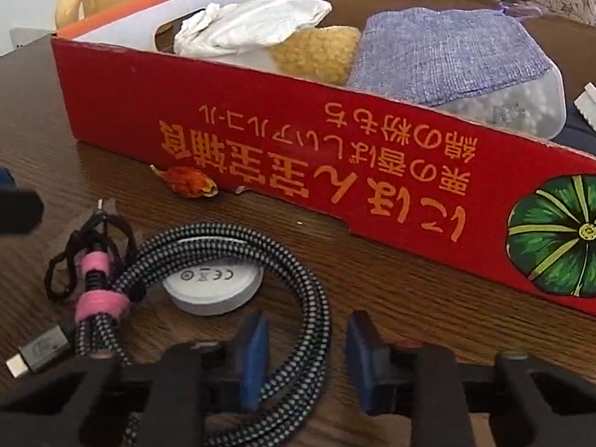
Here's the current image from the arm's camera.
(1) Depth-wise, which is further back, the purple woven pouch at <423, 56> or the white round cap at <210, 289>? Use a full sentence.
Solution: Comparing the purple woven pouch at <423, 56> with the white round cap at <210, 289>, the object at greater depth is the purple woven pouch.
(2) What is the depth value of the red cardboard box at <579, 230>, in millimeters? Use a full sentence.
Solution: The z-distance from the camera to the red cardboard box at <579, 230> is 157 millimeters.
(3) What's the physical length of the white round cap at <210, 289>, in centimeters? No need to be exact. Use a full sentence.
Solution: The actual length of the white round cap at <210, 289> is close to 3 centimeters.
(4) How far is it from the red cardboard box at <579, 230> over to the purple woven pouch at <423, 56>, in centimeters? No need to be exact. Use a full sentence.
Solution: The red cardboard box at <579, 230> and the purple woven pouch at <423, 56> sit about 10 centimeters from each other.
